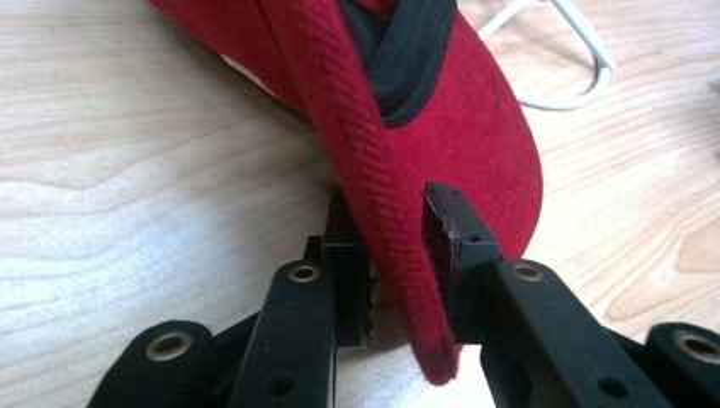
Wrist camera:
In terms of distance from the camera, by what margin does the red brim located at (474, 128) exceed the spot at (5, 220)?
Answer: about 0.062 m
In terms of distance from the camera, by what margin does the spot at (471, 160) exceed the spot at (33, 267)?
Answer: about 0.057 m
In terms of distance from the camera, by what margin does the spot at (552, 181) exceed the spot at (72, 390)?
Answer: about 0.085 m
In terms of distance from the camera, by what margin does the spot at (303, 131) exceed the spot at (270, 318)?
Answer: about 0.098 m
